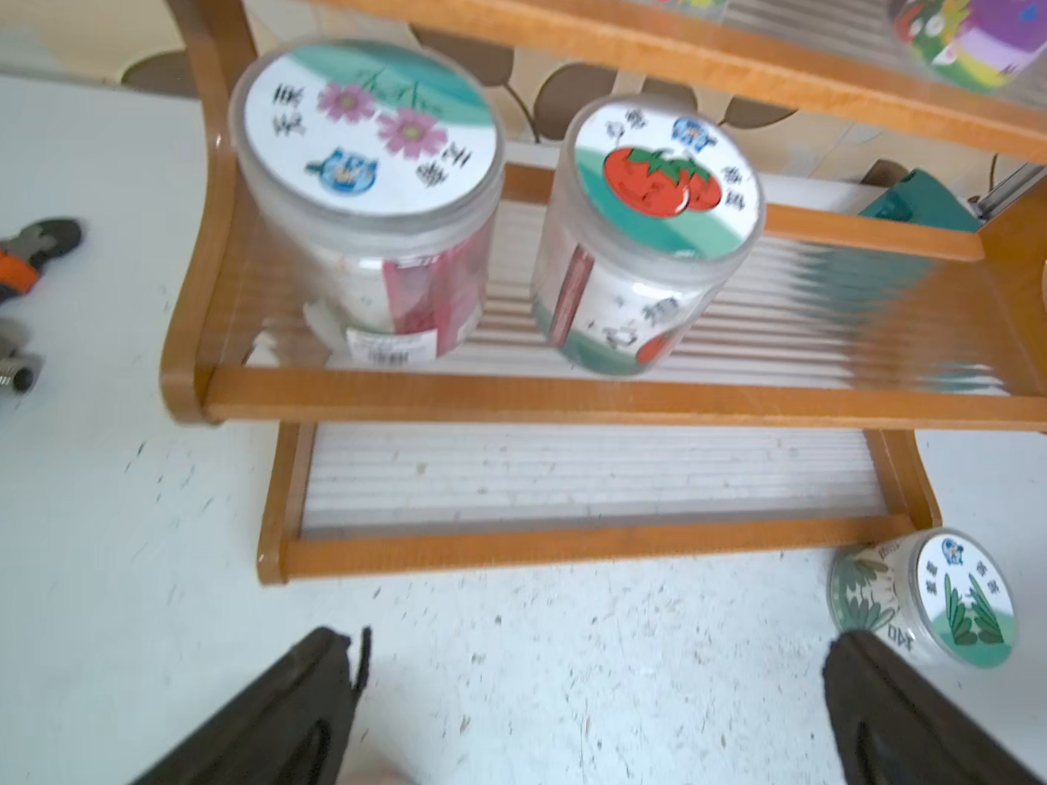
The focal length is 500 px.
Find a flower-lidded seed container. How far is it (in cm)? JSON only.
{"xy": [369, 127], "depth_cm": 16.1}
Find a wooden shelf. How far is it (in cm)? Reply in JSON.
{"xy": [614, 396], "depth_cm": 23.6}
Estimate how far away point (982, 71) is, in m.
0.168
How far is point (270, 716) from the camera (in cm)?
7.4
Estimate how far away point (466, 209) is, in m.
0.162
